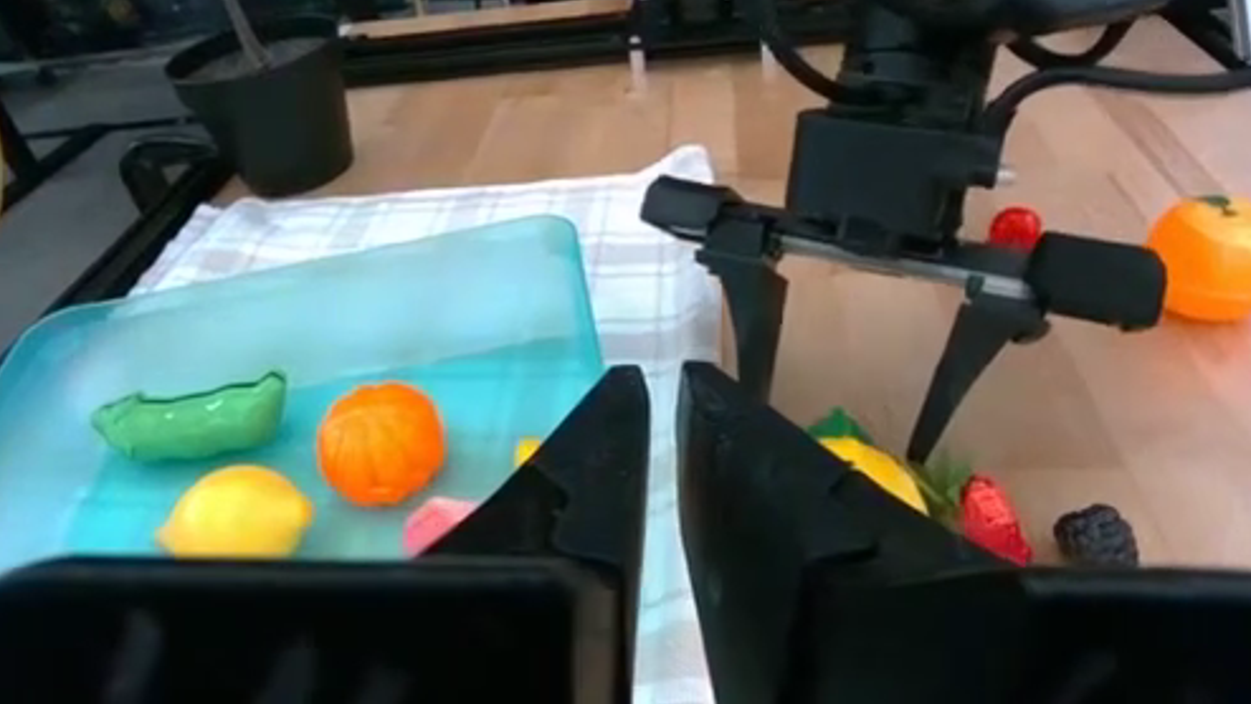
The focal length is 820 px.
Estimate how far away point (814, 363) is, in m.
0.379
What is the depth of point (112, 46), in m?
3.516
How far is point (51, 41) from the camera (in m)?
3.516
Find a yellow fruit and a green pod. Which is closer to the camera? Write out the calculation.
Yellow fruit: at (239, 517), depth ≈ 30.0 cm
Green pod: at (201, 426), depth ≈ 36.1 cm
Compare the depths: 30.0 < 36.1
Closer: yellow fruit
